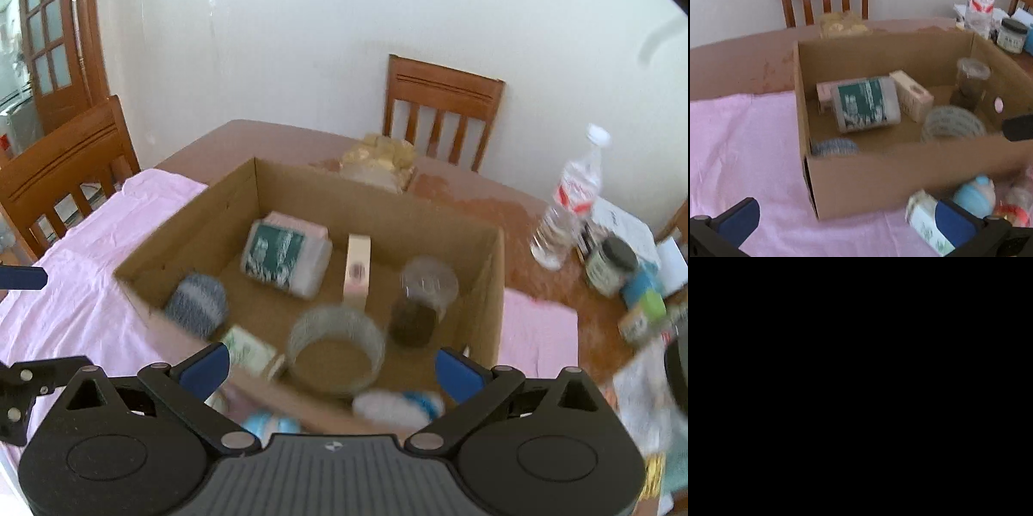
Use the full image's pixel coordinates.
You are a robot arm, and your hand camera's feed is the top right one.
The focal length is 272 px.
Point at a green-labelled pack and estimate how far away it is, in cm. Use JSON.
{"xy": [865, 105], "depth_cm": 33.7}
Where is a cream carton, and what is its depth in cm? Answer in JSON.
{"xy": [914, 96], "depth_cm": 35.8}
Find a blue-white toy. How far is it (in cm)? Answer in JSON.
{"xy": [976, 195], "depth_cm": 24.0}
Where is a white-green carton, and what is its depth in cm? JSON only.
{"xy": [923, 219], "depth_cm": 23.1}
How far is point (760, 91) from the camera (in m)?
0.445
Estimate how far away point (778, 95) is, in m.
0.430
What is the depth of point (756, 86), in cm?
45.8
